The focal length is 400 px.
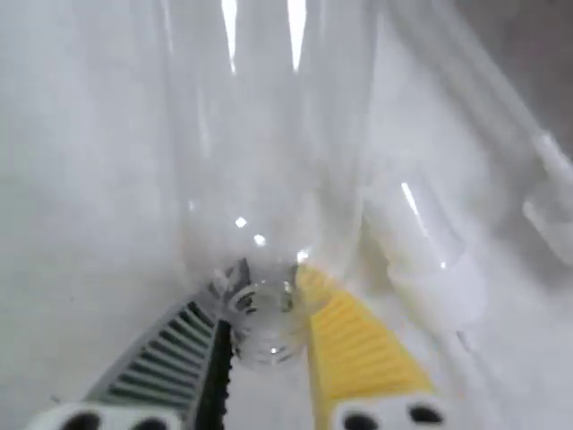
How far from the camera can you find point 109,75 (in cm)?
9.8

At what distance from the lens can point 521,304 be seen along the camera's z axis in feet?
0.407

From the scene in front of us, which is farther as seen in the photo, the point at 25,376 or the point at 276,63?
the point at 25,376

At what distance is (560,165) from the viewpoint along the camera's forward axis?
0.108m

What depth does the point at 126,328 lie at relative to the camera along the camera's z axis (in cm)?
12.7

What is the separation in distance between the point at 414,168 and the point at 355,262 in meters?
0.039

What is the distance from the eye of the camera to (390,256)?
11.5 centimetres

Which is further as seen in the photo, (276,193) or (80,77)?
(276,193)

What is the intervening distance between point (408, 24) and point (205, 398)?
10.2cm

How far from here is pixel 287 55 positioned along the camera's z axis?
111 millimetres

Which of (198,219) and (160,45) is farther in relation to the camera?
(198,219)

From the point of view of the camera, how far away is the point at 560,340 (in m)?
0.130

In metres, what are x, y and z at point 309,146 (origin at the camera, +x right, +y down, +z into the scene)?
(0.007, -0.021, 0.121)

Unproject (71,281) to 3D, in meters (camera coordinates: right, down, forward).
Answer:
(-0.064, 0.020, 0.120)

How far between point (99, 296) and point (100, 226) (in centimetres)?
2.3

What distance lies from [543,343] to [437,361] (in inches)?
1.34

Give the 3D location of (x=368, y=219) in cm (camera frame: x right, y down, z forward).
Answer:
(2.3, 0.1, 11.3)

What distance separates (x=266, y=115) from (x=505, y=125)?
64mm

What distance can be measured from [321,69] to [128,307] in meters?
0.090

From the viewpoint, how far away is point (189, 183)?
11.6 centimetres

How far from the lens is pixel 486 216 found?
113 millimetres
